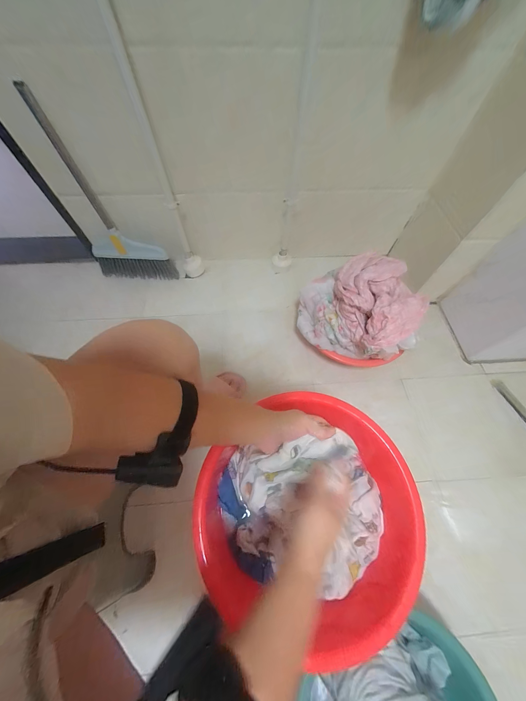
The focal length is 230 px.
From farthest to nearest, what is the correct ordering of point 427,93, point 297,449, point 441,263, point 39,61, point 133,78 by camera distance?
1. point 441,263
2. point 427,93
3. point 133,78
4. point 39,61
5. point 297,449

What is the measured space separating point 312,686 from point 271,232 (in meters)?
1.232

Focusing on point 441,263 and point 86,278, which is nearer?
point 441,263

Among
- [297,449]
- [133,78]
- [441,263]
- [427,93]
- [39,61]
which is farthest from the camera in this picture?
[441,263]

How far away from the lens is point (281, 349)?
82.5 cm

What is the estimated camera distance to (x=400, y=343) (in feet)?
2.034

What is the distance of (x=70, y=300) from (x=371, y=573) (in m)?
1.311

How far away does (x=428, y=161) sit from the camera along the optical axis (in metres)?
0.769

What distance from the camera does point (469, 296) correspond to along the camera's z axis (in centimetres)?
74.8

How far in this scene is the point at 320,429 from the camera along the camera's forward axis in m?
0.350

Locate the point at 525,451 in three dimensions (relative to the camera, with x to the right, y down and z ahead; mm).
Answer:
(780, 300, 699)

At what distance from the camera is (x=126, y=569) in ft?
1.663

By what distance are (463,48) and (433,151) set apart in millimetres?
230

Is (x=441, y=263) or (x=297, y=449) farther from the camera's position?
(x=441, y=263)

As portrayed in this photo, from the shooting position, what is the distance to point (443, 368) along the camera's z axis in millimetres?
818

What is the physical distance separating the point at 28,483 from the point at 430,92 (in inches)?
44.93

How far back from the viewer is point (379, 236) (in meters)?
0.994

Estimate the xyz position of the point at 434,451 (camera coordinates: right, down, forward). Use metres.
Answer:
(0.518, 0.306, 0.709)

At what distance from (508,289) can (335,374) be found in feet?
1.721

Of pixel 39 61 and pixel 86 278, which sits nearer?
pixel 39 61

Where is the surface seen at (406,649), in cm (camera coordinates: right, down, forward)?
(29.8, 62.3, 48.9)

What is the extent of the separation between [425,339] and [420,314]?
28.9 centimetres

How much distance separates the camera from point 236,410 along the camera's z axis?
12.35 inches
